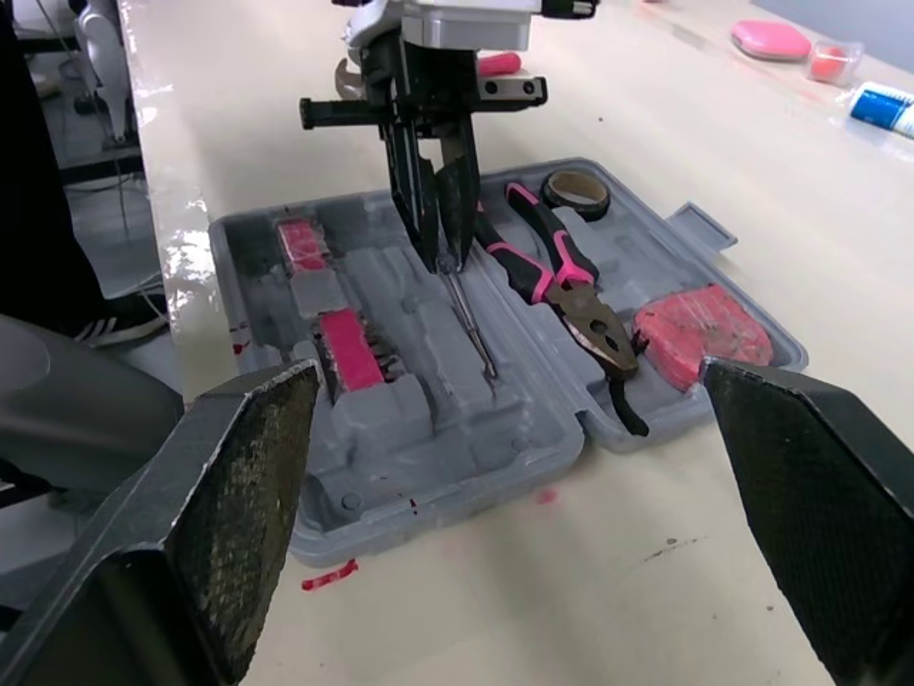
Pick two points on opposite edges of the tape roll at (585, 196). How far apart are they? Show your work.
Real size ≈ 4.2 cm
Edges: (545, 181), (609, 205)
Apparent size = √((609 − 545)² + (205 − 181)²) = 68 px
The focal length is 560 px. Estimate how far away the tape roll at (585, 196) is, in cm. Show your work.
Depth = focal length × real size ÷ apparent size = 560 × 4.2 ÷ 68 = 34.6 cm
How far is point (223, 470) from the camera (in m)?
0.065
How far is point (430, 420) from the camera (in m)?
0.229
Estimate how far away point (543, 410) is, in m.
0.233
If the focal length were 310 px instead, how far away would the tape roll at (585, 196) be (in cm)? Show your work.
Depth = focal length × real size ÷ apparent size = 310 × 4.2 ÷ 68 = 19.1 cm
